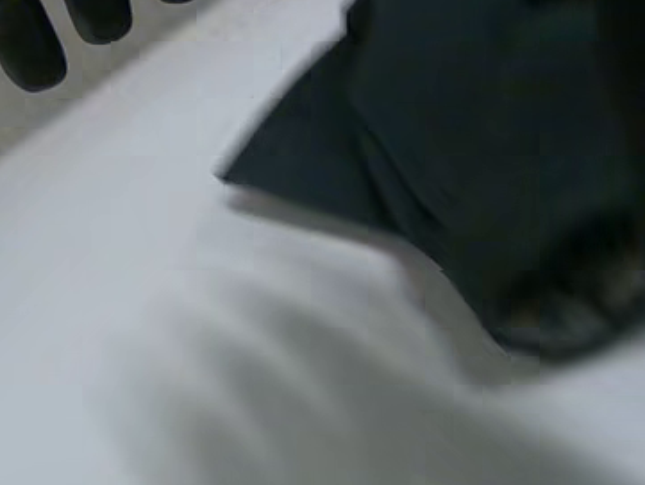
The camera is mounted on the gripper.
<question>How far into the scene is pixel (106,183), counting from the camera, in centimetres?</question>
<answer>48.2 centimetres.</answer>
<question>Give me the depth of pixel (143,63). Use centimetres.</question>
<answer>Roughly 71.1 centimetres from the viewpoint.</answer>
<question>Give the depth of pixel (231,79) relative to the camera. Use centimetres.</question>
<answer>Somewhere near 53.2 centimetres.</answer>
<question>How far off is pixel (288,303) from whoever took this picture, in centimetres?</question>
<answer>The depth is 27.3 centimetres.</answer>
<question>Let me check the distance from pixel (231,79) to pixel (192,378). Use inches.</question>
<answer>Around 12.7 inches.</answer>
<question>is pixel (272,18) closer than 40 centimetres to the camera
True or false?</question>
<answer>false</answer>
